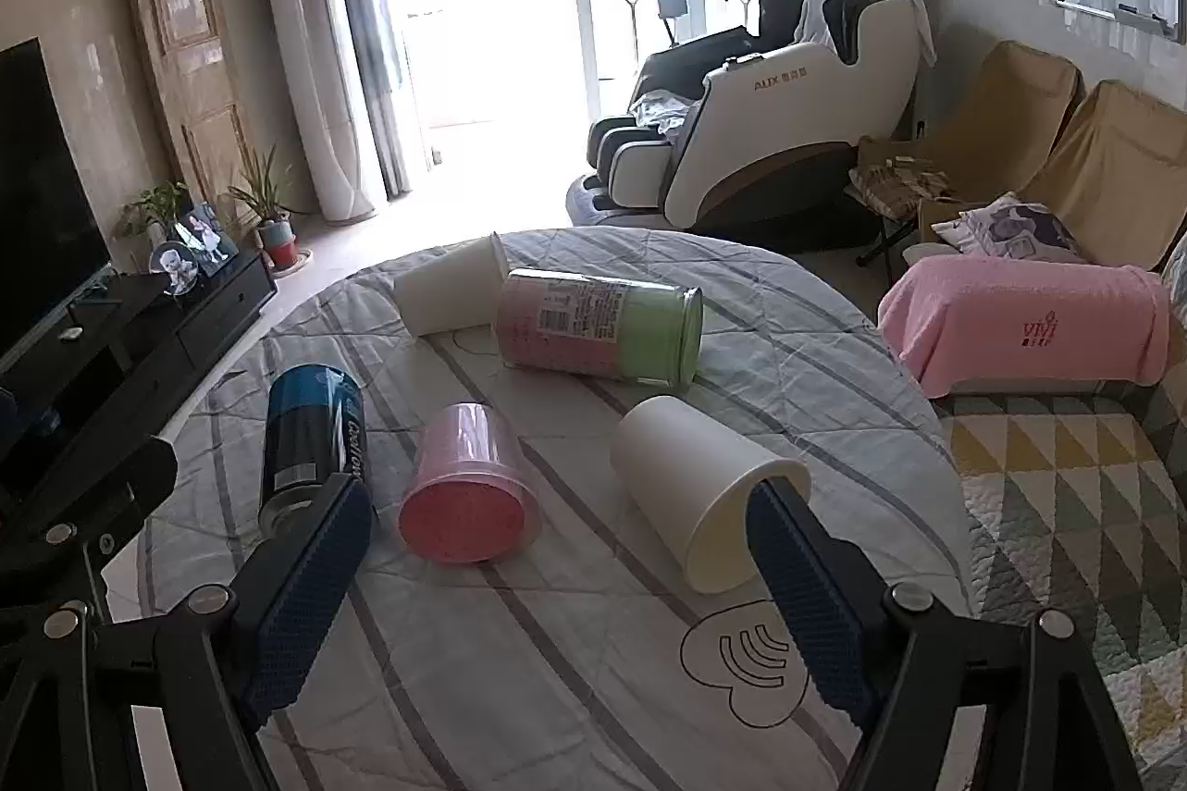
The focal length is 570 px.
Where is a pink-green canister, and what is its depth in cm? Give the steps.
Location: (598, 326)
Edges: (496, 314), (700, 343)
Size in the image = sqrt((700 - 496)^2 + (343 - 314)^2) = 206 px
True size ≈ 13.4 cm
Depth = focal length * true size / size in the image = 570 * 13.4 / 206 = 37.1 cm
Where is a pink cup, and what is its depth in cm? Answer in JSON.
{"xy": [469, 483], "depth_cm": 25.0}
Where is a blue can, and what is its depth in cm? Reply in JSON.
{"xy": [307, 441], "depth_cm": 27.7}
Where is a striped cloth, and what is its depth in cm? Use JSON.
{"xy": [531, 698], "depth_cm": 20.9}
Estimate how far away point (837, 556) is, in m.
0.085
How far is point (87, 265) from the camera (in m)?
1.312
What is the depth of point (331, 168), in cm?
252.9
